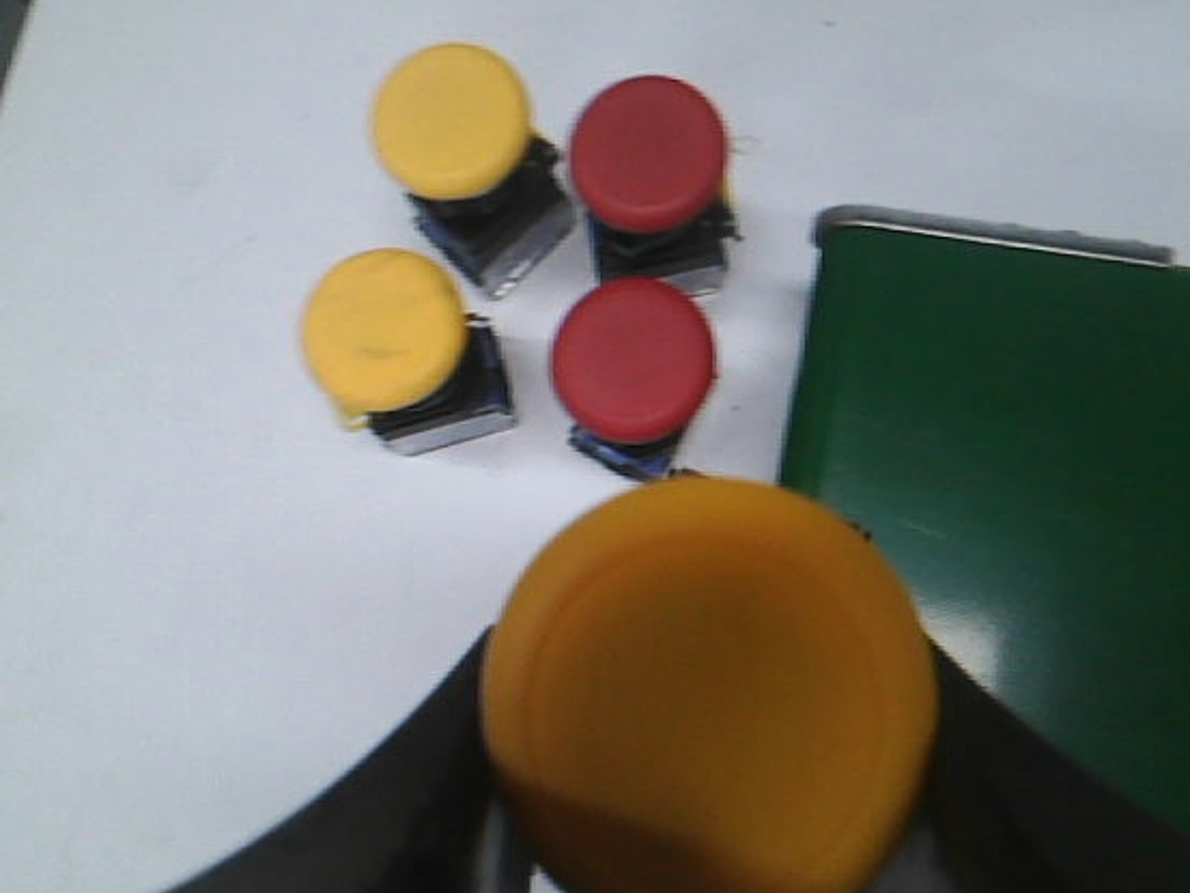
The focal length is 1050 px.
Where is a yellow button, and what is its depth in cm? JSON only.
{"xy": [711, 709], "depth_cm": 9.0}
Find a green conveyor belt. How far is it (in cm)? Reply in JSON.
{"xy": [1098, 541], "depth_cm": 23.3}
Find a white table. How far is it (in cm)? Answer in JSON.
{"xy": [196, 582], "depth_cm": 30.6}
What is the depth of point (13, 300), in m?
0.32
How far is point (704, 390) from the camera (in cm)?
23.7
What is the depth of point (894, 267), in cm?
24.5
